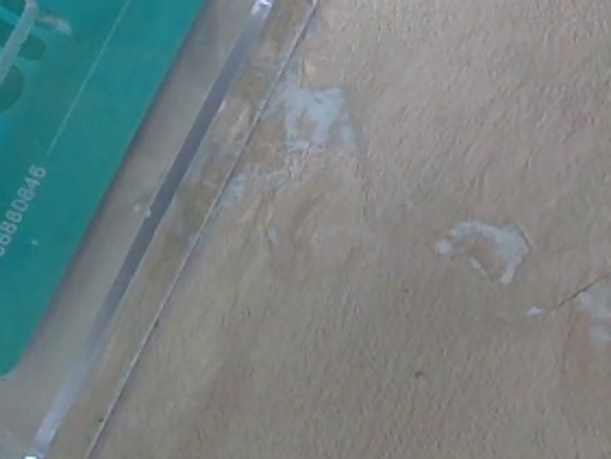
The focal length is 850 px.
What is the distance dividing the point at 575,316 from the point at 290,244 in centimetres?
5.3

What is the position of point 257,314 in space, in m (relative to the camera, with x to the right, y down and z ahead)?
(-0.008, 0.015, 0.151)

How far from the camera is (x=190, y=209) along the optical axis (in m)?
0.16

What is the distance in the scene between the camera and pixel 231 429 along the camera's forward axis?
0.15 meters

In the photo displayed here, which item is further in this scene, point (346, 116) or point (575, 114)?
point (346, 116)

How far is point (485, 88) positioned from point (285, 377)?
5.9 cm

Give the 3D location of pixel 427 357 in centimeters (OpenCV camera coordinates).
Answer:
(1.9, 2.0, 13.1)

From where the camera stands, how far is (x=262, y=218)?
156mm

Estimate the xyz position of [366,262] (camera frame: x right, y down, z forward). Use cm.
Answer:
(1.0, 0.5, 14.2)

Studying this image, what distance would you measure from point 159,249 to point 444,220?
5.8 centimetres

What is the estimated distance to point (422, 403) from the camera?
130mm

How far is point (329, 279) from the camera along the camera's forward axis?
0.14 m

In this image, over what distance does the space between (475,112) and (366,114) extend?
0.068ft

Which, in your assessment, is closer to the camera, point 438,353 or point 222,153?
point 438,353

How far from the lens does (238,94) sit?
165 millimetres

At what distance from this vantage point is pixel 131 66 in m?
0.17

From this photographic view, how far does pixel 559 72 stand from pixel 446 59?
21 mm

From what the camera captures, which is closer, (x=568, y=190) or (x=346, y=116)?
(x=568, y=190)

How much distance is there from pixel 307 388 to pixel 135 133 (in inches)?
2.44

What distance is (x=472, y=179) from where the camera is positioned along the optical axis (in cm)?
13.5

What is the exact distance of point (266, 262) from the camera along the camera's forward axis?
153 millimetres
